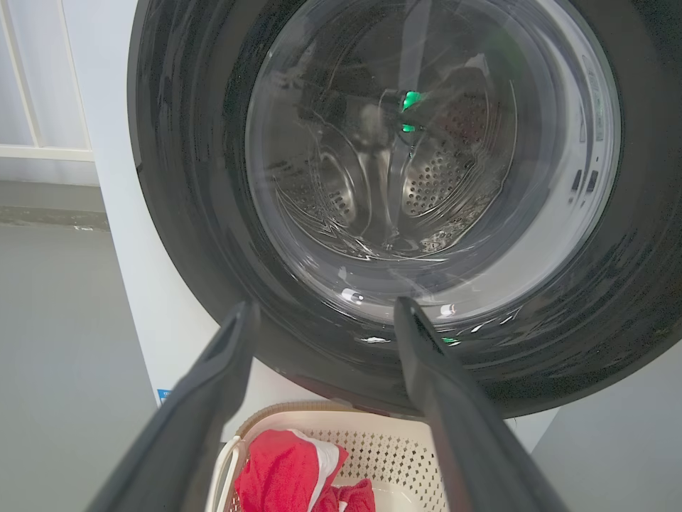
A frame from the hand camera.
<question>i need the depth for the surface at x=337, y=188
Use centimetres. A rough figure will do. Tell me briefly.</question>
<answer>36 cm from the camera.</answer>
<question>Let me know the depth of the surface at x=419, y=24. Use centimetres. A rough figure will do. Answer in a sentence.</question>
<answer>Its depth is about 28 cm.</answer>
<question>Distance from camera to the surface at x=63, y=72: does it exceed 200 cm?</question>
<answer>No.</answer>
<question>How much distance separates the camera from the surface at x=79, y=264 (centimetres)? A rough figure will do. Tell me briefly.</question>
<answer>Approximately 88 cm.</answer>
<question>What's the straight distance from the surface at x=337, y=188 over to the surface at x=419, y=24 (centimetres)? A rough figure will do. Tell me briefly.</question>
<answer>About 16 cm.</answer>
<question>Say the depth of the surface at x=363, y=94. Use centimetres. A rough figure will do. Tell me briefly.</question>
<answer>32 cm, roughly.</answer>
